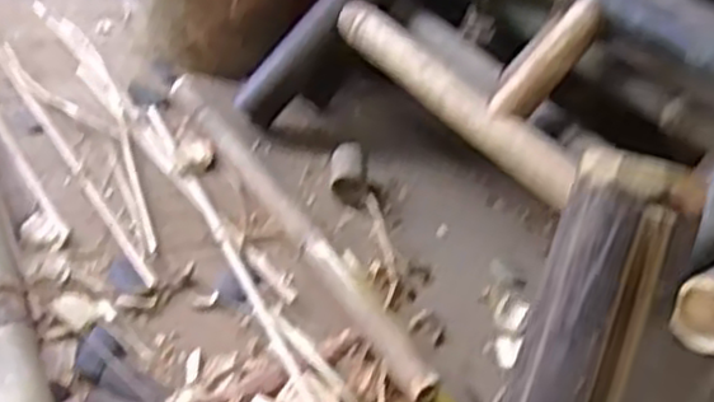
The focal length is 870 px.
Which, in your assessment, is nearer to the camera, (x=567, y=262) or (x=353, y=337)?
(x=567, y=262)

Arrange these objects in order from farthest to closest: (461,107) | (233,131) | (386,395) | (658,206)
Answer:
(233,131), (461,107), (386,395), (658,206)

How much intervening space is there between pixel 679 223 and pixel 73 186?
942mm

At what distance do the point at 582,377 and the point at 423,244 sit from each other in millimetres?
851

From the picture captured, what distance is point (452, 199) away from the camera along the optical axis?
1336 millimetres

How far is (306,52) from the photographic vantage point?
134.4cm

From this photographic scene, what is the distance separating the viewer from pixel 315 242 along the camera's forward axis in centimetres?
114.5

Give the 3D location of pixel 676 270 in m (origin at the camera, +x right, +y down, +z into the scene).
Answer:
(0.130, 0.027, 0.384)

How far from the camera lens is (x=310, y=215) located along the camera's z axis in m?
1.234

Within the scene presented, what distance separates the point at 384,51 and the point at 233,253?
36.9cm

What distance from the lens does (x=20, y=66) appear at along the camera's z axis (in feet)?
4.440

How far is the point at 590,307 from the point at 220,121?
1002 mm

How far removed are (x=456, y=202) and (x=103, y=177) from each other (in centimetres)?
51.8

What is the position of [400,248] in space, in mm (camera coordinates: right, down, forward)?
(56, 62, 1216)

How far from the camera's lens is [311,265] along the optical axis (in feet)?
3.722

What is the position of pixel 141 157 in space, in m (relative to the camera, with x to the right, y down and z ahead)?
(-0.313, -0.063, 1.236)

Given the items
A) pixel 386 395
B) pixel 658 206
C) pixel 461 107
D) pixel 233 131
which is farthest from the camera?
pixel 233 131

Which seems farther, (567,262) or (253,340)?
(253,340)

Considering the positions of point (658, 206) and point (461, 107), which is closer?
point (658, 206)

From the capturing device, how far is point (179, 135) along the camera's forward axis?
1.290 meters

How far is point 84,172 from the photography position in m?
1.187

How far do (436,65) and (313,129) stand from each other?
0.894 ft

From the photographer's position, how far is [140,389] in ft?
3.089
